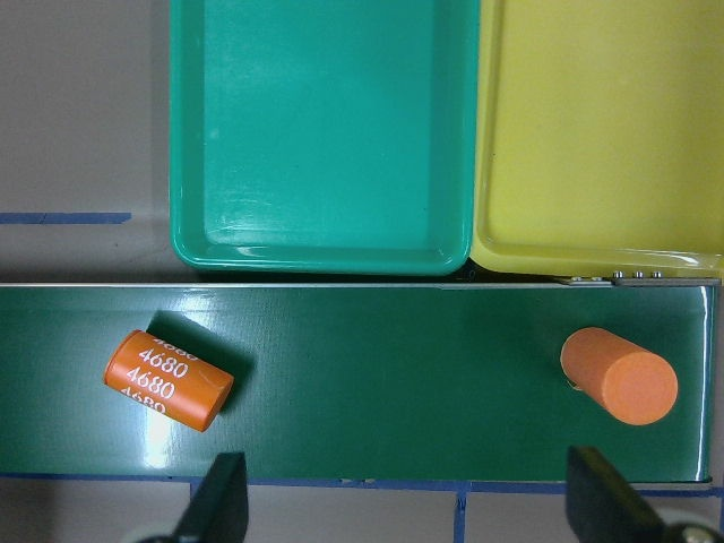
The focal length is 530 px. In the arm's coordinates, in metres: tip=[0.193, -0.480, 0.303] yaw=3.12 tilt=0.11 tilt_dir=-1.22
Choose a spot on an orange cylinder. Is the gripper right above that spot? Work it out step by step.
Orange cylinder: pixel (149, 370)
Spot straight below the gripper: (394, 344)
Offset right in the picture ≈ -0.177 m
Offset up in the picture ≈ -0.013 m
Picture right, in the arm's axes = (cos(yaw), sin(yaw)) = (cos(3.12), sin(3.12)) = (-1.000, 0.022)
Picture up, in the arm's axes = (-sin(yaw), cos(yaw)) = (-0.022, -1.000)
Move = offset right × picture right + offset up × picture up = -0.177 × (-1.000, 0.022) + (-0.013) × (-0.022, -1.000) = (0.177, 0.009) m
Target = tip + move = (0.193, -0.480) + (0.177, 0.009) = (0.370, -0.471) m
Distance to move = √(0.177² + 0.009²) = 0.177 m
Lined up (within 0.02 m)? 0.177 ≥ 0.02, so no
